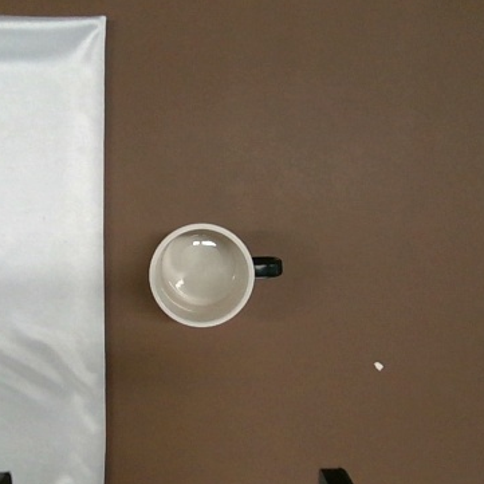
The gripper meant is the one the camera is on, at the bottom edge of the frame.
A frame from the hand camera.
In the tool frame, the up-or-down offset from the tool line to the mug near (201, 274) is 0.03 m up.
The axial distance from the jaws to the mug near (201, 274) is 0.39 m.
